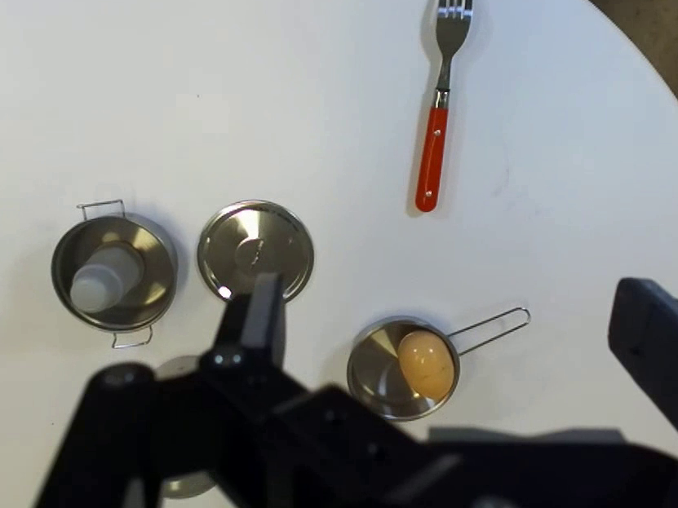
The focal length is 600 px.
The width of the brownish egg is 45 millimeters.
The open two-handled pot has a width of 100 millimeters.
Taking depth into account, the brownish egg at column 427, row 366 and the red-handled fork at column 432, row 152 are 177 millimeters apart.
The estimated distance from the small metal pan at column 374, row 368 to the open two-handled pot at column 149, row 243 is 220 millimeters.
